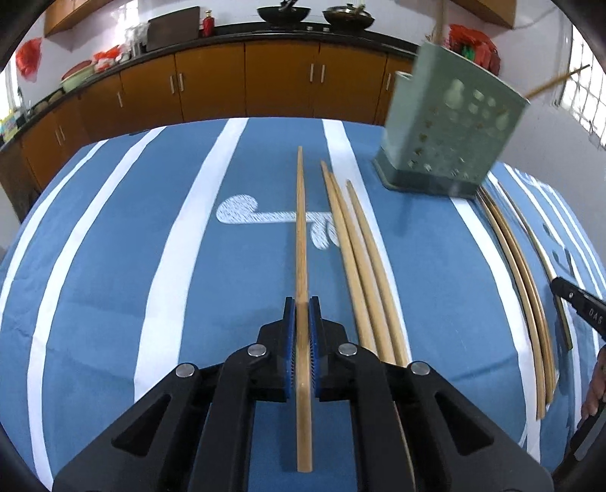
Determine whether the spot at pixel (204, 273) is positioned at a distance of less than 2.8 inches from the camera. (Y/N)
N
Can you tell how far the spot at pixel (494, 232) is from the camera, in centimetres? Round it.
around 19 centimetres
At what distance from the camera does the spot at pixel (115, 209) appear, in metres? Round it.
around 0.17 metres
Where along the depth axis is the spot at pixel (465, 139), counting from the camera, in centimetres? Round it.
around 16 centimetres
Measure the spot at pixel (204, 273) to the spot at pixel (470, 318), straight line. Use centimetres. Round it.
around 19 centimetres
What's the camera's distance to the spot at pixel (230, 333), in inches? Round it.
around 5 inches
